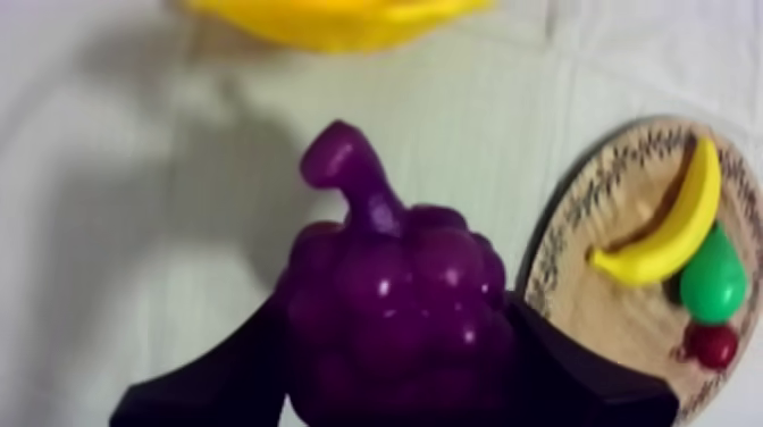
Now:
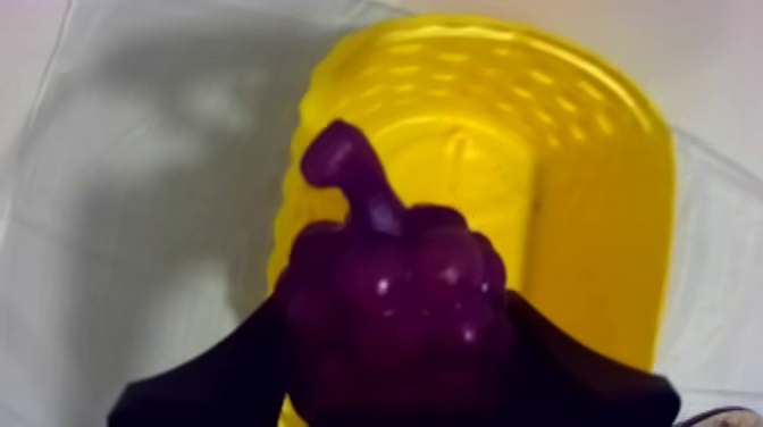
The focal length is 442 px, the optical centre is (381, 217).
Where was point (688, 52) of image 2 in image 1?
out of view
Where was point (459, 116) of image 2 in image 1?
out of view
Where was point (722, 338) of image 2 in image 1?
[665, 43]
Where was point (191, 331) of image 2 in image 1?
[128, 23]
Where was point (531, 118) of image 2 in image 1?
out of view
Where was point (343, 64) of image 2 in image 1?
out of view
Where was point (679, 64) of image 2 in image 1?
out of view
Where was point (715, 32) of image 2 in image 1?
out of view
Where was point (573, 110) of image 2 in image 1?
out of view
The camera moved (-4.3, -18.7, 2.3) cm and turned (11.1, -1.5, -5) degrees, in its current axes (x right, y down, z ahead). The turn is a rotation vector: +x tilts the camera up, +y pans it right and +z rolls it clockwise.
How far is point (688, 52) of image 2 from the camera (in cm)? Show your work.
In image 1: out of view, so can't triangulate
Depth: about 32.5 cm
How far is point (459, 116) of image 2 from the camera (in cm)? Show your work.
In image 1: out of view, so can't triangulate
Depth: about 29.0 cm
